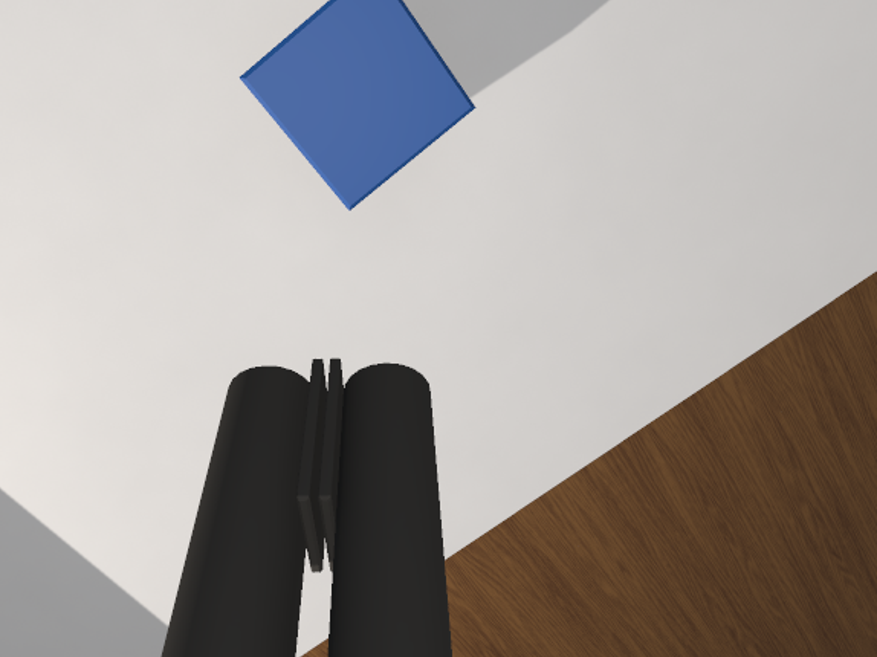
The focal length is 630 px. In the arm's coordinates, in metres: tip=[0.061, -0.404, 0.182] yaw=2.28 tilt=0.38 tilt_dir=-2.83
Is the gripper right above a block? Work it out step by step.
Block: pixel (359, 87)
Where the gripper would land: (302, 206)
Gap right in the picture ≈ 0.018 m
Gap up in the picture ≈ 0.044 m
Picture right, in the arm's axes = (cos(yaw), sin(yaw)) = (cos(2.28), sin(2.28)) = (-0.651, 0.759)
Picture up, in the arm's axes = (-sin(yaw), cos(yaw)) = (-0.759, -0.651)
Move = gap right · picture right + gap up · picture up = 0.018 · (-0.651, 0.759) + 0.044 · (-0.759, -0.651) = (-0.045, -0.015) m
Target = tip + move = (0.061, -0.404) + (-0.045, -0.015) = (0.016, -0.419) m
Distance to move = √((-0.045)² + (-0.015)²) = 0.047 m
Lined up (within 0.02 m)? 0.047 ≥ 0.02, so no
